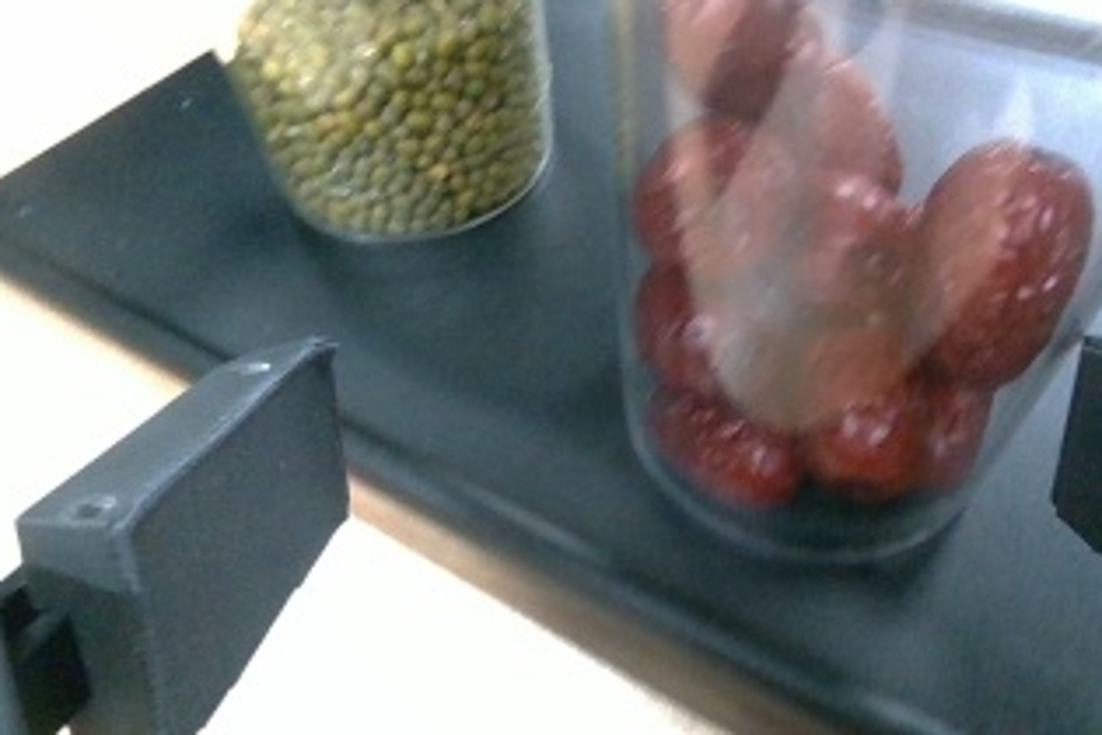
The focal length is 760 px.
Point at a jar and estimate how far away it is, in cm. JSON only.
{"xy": [393, 54], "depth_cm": 13.4}
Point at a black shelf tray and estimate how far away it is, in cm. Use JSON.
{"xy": [998, 638], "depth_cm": 10.9}
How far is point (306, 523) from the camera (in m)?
0.08
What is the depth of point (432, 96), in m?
0.14
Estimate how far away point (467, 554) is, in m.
0.13
